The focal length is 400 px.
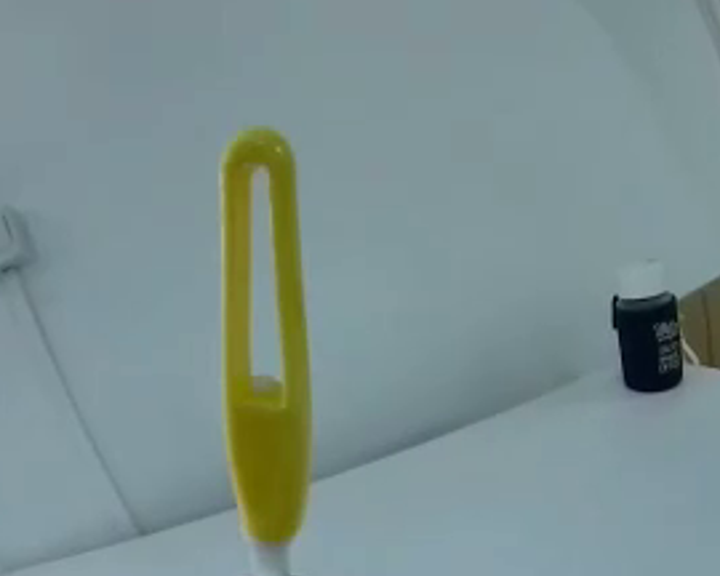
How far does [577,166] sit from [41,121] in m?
0.879

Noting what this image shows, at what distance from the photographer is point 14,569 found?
0.401m

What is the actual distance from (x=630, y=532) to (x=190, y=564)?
0.466 meters

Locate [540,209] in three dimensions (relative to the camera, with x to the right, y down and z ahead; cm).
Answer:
(30.9, -14.1, 70.1)

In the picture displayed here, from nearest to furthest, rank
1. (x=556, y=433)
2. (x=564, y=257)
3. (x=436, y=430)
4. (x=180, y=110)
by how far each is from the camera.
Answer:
(x=556, y=433)
(x=180, y=110)
(x=436, y=430)
(x=564, y=257)

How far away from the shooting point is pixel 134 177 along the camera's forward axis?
0.508 metres

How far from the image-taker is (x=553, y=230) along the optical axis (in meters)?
0.710

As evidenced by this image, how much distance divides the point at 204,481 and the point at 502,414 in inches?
17.88

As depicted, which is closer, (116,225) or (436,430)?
(116,225)

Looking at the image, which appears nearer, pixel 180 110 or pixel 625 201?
pixel 180 110

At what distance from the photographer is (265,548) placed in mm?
87

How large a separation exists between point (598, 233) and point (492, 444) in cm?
49.1

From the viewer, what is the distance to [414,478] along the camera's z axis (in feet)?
1.499

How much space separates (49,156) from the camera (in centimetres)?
47.2

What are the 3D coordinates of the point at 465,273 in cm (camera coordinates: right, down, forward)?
(16.5, -2.5, 64.7)

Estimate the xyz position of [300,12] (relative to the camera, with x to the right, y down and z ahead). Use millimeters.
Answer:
(-75, -426, 583)

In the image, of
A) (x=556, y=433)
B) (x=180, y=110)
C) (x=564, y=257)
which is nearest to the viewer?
(x=556, y=433)

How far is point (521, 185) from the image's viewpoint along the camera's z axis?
0.690 m

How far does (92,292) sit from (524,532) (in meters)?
0.596

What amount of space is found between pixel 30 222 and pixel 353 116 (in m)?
0.490

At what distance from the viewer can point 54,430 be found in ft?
1.511

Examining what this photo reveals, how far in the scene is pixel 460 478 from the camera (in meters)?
0.429

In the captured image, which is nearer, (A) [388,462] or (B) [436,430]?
(A) [388,462]
